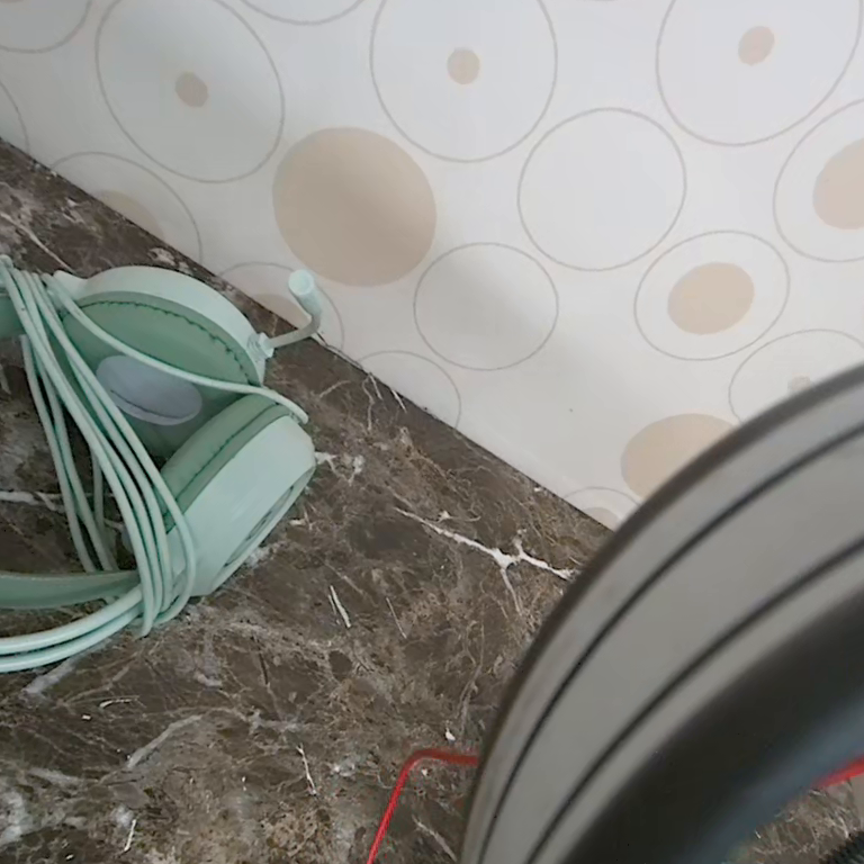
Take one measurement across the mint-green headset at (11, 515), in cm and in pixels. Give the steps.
Real size ≈ 16.7 cm
Edges: (5, 671), (22, 271)
Apparent size = √((22 - 5)² + (671 - 271)²) = 400 px
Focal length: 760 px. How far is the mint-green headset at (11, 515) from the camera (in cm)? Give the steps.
Distance from the camera = focal length × real size / apparent size = 760 × 16.7 / 400 = 31.7 cm
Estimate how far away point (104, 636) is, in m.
0.341
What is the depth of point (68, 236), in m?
0.450
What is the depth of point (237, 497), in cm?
34.3
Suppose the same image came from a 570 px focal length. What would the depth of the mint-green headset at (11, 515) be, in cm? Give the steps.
Distance from the camera = focal length × real size / apparent size = 570 × 16.7 / 400 = 23.8 cm
